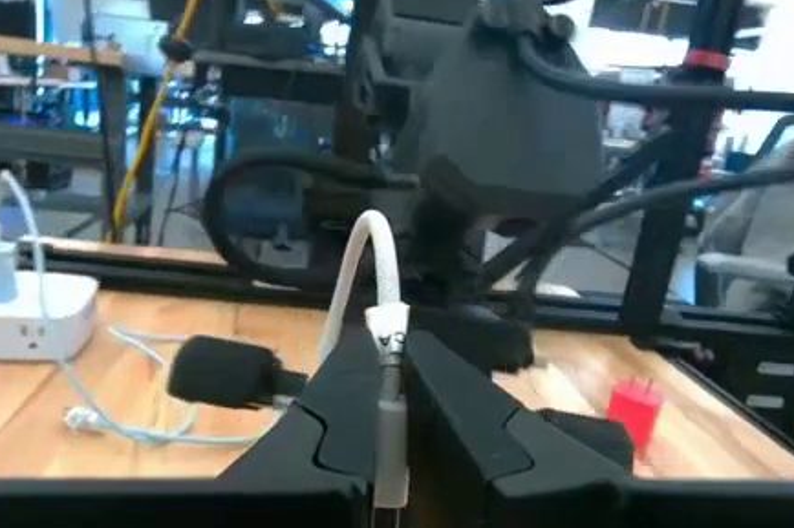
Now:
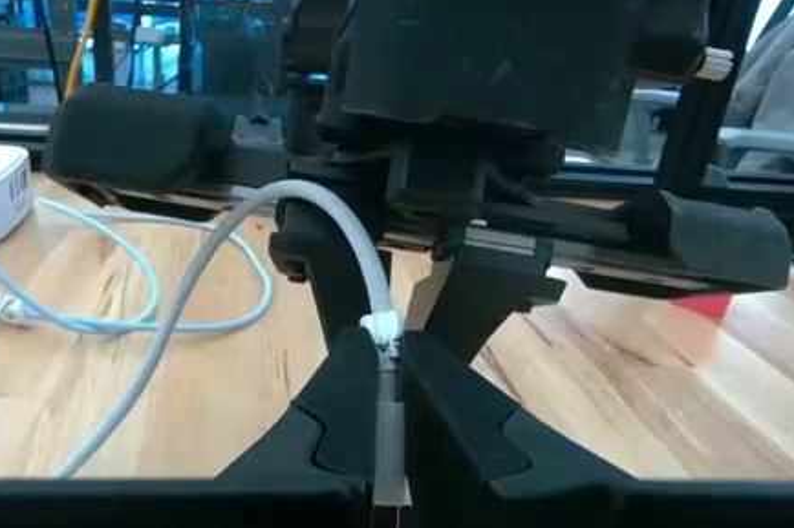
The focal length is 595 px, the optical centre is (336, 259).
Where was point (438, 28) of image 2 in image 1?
moved
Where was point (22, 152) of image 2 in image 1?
[94, 282]
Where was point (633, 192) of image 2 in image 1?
[598, 325]
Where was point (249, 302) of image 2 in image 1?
[263, 420]
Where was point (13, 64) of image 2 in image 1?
[67, 161]
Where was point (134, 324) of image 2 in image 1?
[175, 436]
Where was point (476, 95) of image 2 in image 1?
moved
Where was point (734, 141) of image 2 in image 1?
[718, 266]
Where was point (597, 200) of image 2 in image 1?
[567, 332]
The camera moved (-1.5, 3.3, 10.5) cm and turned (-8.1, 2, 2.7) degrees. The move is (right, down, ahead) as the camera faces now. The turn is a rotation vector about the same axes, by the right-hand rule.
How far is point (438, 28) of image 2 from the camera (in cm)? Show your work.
In image 1: it moved, so can't triangulate
Estimated depth ~ 10.3 cm
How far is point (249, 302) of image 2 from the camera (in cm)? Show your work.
In image 1: (263, 420)
Lens distortion: small
With the camera's turn undone = (263, 420) rotated by (8.1, -2, -2.7) degrees = (250, 337)
Shift in y = 337 - 302 = 35 px
Pixels from centre = 337 - 259 = 78 px
Depth = (focal length * move down - pixels from centre * move ahead) / shift = (595 * 3.3 - 78 * 10.5) / 35 = (1963.5 - 819) / 35 = 1144.5 / 35 = 32.7 cm
